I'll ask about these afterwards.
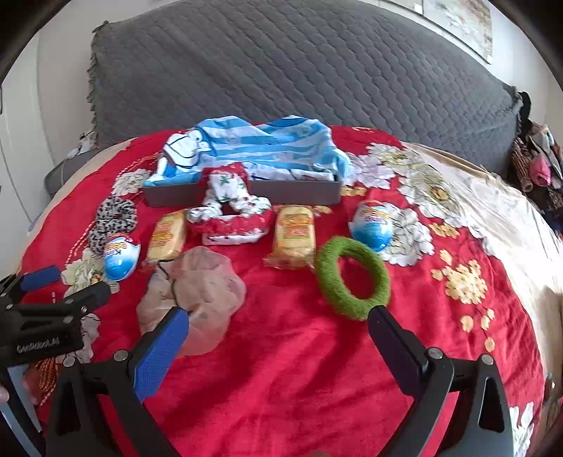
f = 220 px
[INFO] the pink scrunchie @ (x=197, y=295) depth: 14.8 cm
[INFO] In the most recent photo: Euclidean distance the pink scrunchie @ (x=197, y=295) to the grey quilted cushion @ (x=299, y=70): 70.8 cm
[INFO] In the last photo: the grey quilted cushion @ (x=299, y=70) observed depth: 51.8 cm
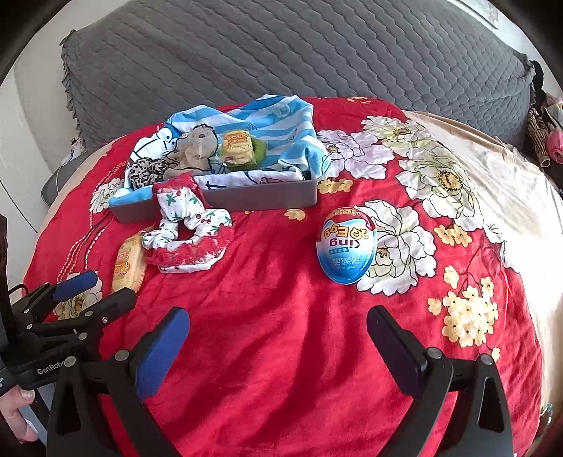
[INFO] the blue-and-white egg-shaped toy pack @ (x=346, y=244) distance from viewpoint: 16.0 cm
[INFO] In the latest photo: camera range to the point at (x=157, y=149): 31.5 cm
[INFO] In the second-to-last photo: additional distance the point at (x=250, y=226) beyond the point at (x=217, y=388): 10.0 cm
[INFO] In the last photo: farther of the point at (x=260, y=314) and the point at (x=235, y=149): the point at (x=235, y=149)
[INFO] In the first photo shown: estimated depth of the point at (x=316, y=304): 18.2 cm
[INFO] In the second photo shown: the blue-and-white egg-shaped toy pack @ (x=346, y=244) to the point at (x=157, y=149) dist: 35.8 cm
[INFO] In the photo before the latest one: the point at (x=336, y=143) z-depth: 44.8 cm
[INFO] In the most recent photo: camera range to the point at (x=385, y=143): 29.5 cm
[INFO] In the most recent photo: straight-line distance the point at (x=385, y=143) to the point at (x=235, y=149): 23.8 cm
